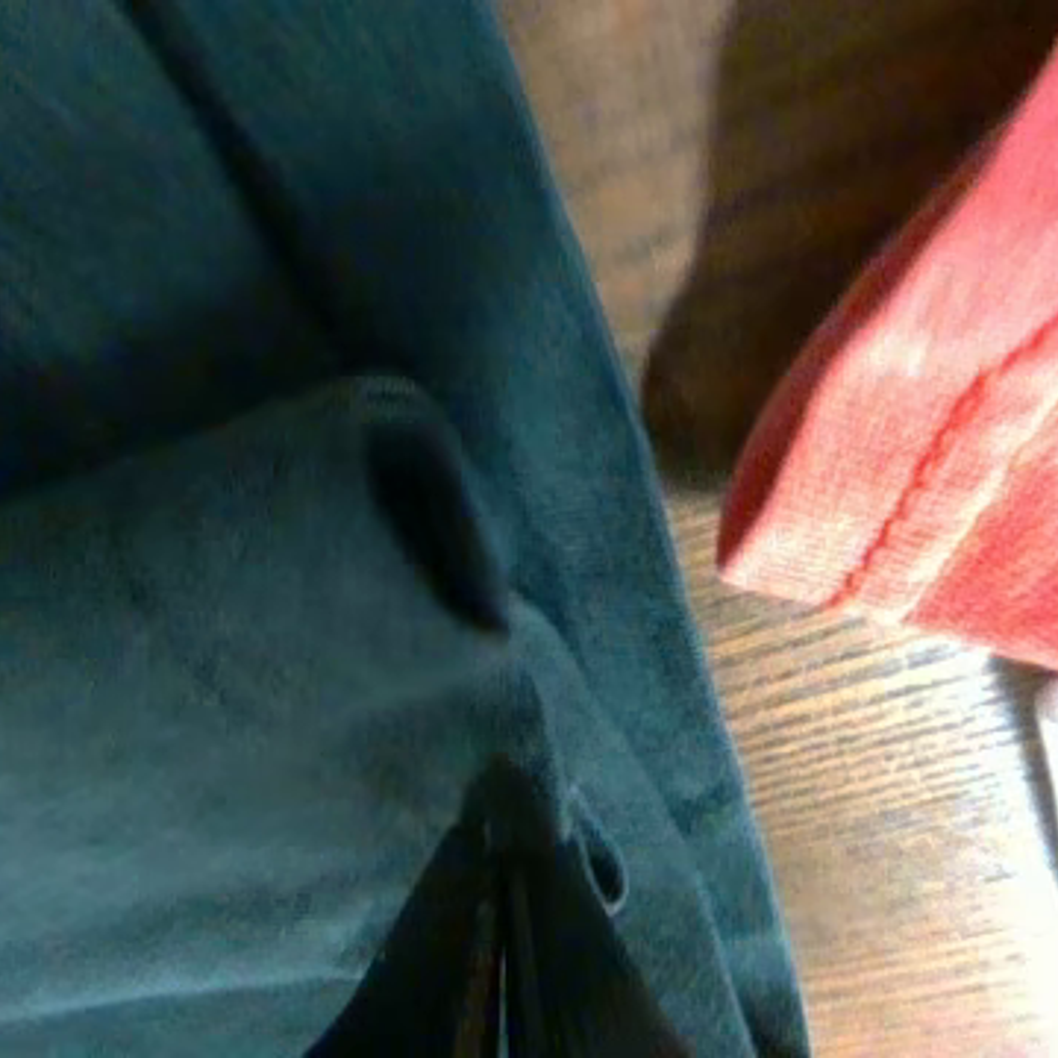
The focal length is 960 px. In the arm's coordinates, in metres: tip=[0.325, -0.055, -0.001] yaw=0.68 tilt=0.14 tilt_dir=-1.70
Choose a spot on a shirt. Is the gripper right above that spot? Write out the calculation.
Shirt: at (10, 442)
Where the gripper would land: (503, 836)
Gap right in the image ≈ -0.043 m
Gap up in the image ≈ 0.042 m
Image right, in the arm's axes = (cos(yaw), sin(yaw)) = (cos(0.68), sin(0.68)) = (0.778, 0.629)
Image up, in the arm's axes = (-sin(yaw), cos(yaw)) = (-0.629, 0.778)
Move = gap right · image right + gap up · image up = -0.043 · (0.778, 0.629) + 0.042 · (-0.629, 0.778) = (-0.060, 0.006) m
Target = tip + move = (0.325, -0.055) + (-0.060, 0.006) = (0.265, -0.049) m
Length of the move = √((-0.060)² + 0.006²) = 0.060 m
Lined up (within 0.02 m)? 0.060 ≥ 0.02, so no
